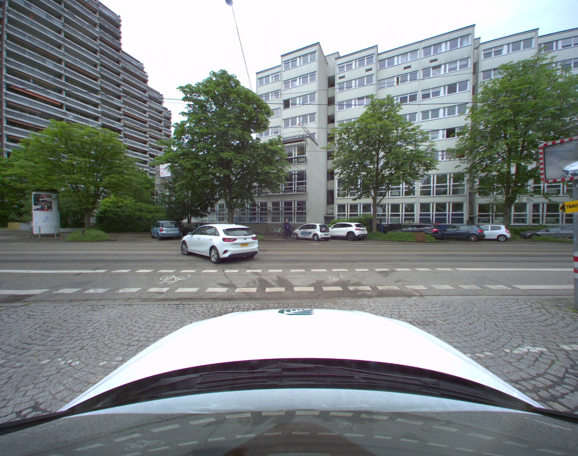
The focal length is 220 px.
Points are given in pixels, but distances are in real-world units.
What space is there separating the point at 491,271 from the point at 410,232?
11903 mm

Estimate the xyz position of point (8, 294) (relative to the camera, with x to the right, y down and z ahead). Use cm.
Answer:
(-670, 157, 510)

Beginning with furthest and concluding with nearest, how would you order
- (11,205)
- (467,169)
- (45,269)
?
(11,205)
(467,169)
(45,269)

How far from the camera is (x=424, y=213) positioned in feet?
95.7

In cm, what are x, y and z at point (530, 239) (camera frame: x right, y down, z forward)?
(2113, 114, 1923)

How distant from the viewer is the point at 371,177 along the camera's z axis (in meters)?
19.0

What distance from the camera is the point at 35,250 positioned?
11.7m

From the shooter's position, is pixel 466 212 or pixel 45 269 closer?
pixel 45 269

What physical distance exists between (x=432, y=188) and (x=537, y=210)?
1981 centimetres

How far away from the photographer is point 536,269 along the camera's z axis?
738cm

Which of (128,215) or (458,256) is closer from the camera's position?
(458,256)

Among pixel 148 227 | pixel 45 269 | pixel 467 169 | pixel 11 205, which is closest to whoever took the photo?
pixel 45 269

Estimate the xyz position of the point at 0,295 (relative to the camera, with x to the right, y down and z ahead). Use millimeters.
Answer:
(-6728, 1555, 4969)

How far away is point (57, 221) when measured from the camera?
63.9 feet

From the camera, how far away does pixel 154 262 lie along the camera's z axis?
828 centimetres

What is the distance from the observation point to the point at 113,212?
2442 cm

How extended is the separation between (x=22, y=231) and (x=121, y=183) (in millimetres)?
18458

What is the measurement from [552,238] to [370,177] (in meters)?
16.7

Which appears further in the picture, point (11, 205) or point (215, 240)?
point (11, 205)

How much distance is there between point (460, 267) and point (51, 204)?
29.5 metres

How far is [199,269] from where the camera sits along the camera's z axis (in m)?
7.21

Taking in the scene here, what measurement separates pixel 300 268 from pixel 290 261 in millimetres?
1114

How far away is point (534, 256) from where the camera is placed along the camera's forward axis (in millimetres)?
10018
